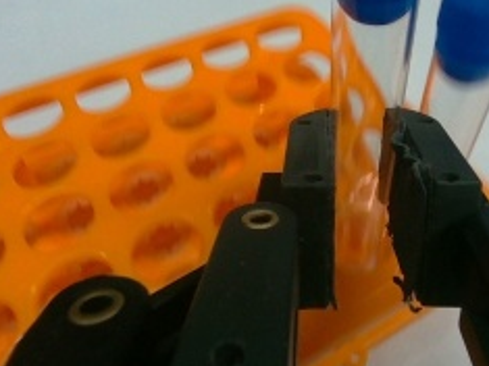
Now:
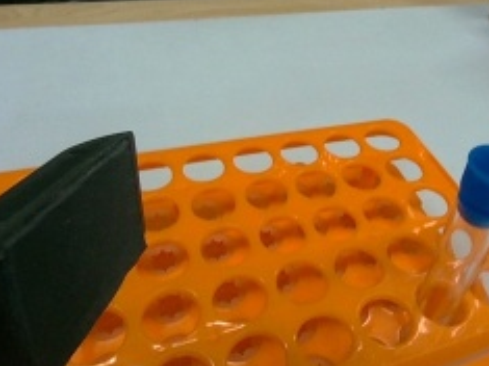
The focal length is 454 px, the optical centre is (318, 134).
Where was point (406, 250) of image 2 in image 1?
hidden
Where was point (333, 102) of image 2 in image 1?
[239, 1]
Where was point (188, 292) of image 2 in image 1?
[4, 297]
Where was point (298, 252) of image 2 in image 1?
[163, 207]
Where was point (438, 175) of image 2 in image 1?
hidden
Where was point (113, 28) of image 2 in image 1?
out of view
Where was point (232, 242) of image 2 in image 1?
[76, 210]
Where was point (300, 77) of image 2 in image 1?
out of view
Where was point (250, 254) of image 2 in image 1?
[96, 224]
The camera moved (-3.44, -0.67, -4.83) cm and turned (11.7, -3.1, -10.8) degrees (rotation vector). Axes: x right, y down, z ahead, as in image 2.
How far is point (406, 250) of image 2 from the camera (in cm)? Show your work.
Match in image 1: hidden, so can't triangulate
Depth ≈ 18.2 cm
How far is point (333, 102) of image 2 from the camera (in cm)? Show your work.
Match in image 1: (239, 1)
Lens distortion: small
Corrected for the turn = (239, 1) rotated by (-11.7, 3.1, 10.8) degrees = (283, 88)
Shift in x = 283 - 333 = -50 px
Pixels from centre = 283 - 318 = -35 px
Depth = (focal length * move right - pixels from centre * move ahead) / shift = (454 * (-3.44) - (-35) * (-4.83)) / (-50) = (-1561.76 - 169.05) / (-50) = -1730.81 / (-50) = 34.6 cm
